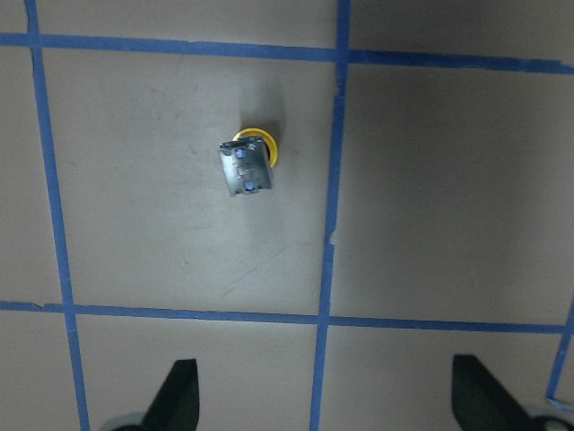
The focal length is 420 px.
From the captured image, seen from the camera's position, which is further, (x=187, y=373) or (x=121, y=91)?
(x=121, y=91)

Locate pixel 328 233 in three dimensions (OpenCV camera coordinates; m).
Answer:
(0.035, 0.014, 0.375)

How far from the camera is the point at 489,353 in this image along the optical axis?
41.6 cm

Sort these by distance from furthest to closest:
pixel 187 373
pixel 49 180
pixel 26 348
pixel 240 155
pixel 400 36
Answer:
pixel 26 348 > pixel 49 180 > pixel 400 36 > pixel 240 155 > pixel 187 373

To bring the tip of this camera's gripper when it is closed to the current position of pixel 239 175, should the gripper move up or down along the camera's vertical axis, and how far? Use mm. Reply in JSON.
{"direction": "up", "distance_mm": 86}

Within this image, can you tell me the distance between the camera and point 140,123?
34.5cm

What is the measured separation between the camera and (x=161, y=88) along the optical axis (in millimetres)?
336

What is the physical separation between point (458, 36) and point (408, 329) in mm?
265

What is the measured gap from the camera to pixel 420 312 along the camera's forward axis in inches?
15.79

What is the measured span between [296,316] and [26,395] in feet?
0.97

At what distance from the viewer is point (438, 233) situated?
376mm

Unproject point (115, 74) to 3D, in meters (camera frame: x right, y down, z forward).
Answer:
(-0.139, -0.115, 0.333)

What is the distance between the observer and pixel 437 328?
16.06 inches

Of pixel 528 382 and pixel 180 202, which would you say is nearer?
pixel 180 202

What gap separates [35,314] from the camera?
15.76 inches

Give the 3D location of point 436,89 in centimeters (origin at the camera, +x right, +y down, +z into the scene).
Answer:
(11.9, -10.4, 33.7)

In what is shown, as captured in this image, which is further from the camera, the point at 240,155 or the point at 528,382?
the point at 528,382

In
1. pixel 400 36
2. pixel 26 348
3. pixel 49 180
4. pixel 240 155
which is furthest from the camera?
pixel 26 348

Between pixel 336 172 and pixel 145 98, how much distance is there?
16.9 cm

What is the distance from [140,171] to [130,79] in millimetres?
75

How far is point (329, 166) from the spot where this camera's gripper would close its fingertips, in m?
0.22

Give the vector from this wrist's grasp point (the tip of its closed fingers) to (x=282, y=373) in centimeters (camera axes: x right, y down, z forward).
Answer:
(-2.0, 10.0, 26.1)

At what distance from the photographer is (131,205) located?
1.201 feet

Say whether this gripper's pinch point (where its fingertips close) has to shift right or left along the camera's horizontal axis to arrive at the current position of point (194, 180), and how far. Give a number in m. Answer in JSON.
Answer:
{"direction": "left", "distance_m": 0.095}

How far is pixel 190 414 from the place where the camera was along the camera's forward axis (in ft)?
0.44

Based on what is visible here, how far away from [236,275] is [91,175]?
0.504ft

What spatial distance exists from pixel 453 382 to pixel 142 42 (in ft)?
1.04
